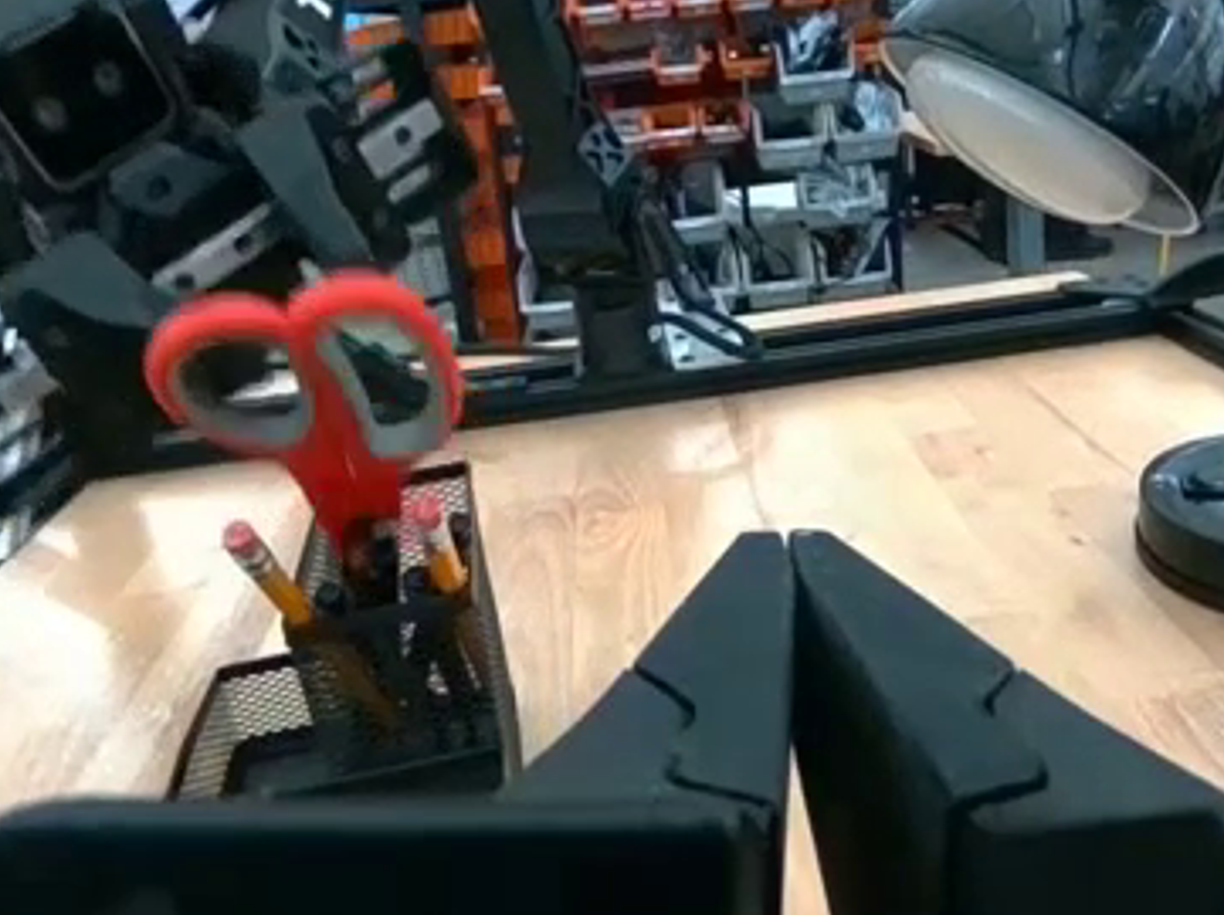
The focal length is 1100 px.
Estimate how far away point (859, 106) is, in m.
2.185
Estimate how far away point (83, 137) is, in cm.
30.3
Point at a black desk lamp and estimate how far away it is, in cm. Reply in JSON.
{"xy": [1062, 55], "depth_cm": 34.3}
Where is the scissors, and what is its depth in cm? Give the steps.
Location: (347, 449)
Endpoints: (215, 296), (420, 452)
Apparent size = √((420 − 215)² + (452 − 296)²) = 258 px
Actual size ≈ 6.2 cm
Distance = focal length × actual size ÷ apparent size = 1100 × 6.2 ÷ 258 = 26.4 cm
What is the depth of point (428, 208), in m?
0.360
